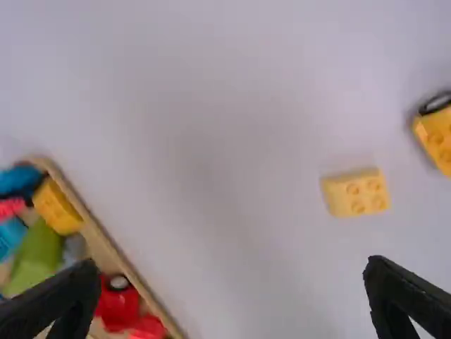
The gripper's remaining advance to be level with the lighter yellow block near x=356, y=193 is 12cm.
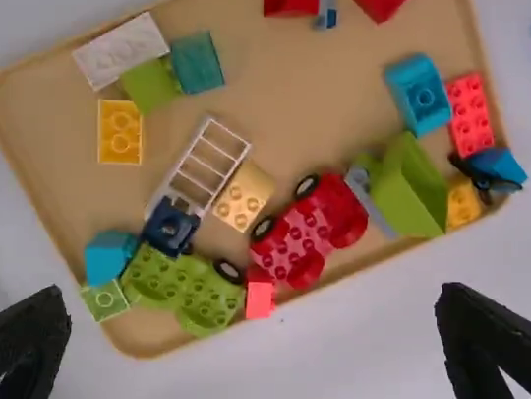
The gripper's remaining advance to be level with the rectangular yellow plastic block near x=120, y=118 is 21cm.
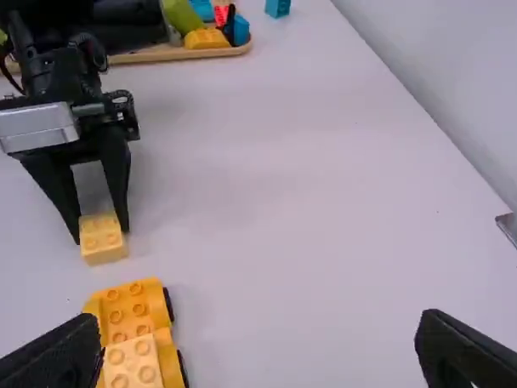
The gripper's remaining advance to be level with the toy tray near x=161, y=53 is 41cm.
